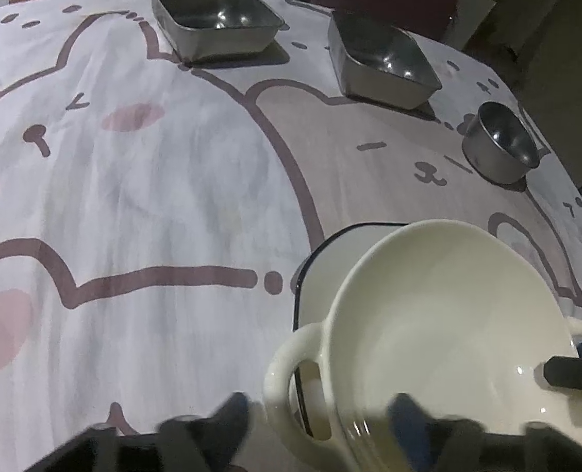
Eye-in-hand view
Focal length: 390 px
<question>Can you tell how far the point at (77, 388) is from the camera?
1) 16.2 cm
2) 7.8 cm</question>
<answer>1</answer>
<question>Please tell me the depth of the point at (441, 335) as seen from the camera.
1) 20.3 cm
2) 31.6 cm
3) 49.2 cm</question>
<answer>1</answer>
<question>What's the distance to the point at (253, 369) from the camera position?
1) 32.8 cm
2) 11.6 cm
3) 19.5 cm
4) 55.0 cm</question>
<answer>3</answer>
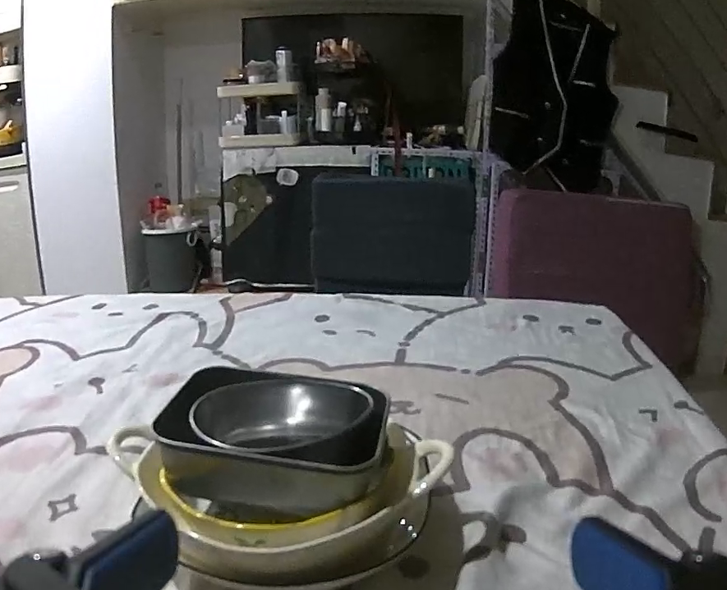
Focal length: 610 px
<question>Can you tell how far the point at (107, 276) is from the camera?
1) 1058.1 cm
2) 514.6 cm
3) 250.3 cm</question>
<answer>3</answer>
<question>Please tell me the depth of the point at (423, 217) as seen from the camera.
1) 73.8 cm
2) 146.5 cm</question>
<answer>2</answer>
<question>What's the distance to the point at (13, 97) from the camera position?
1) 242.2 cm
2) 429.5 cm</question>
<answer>1</answer>
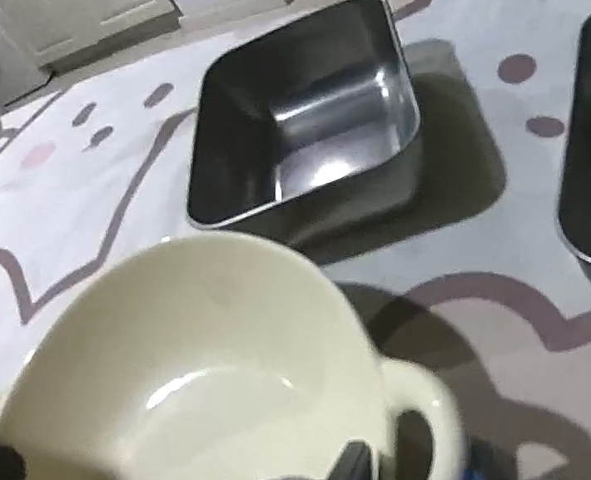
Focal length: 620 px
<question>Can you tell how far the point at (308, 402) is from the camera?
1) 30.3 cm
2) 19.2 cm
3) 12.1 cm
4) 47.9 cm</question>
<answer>2</answer>
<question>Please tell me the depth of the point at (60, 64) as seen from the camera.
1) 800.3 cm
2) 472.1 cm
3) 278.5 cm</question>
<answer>3</answer>
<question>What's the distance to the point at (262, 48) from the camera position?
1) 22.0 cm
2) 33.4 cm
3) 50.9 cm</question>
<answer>2</answer>
